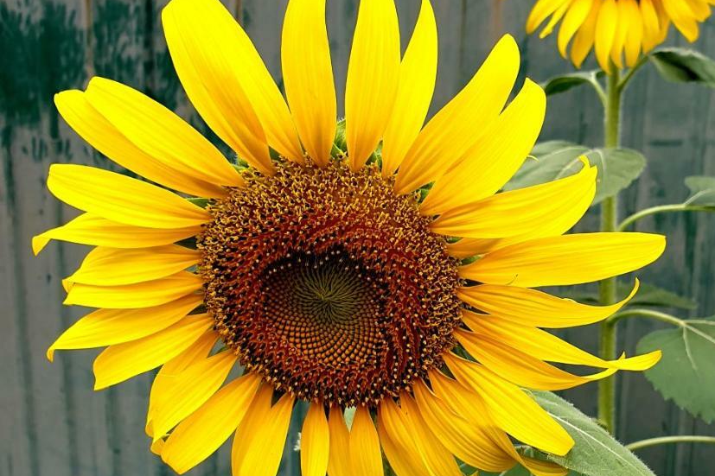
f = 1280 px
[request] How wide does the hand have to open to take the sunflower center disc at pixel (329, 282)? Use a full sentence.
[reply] For the sunflower center disc at pixel (329, 282), the width is 82 mm.
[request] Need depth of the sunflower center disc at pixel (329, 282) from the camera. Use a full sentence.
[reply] The depth of the sunflower center disc at pixel (329, 282) is 464 mm.
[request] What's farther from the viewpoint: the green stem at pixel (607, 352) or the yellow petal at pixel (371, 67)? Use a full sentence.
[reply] Of the pair the green stem at pixel (607, 352) and the yellow petal at pixel (371, 67), the one farther out is the green stem.
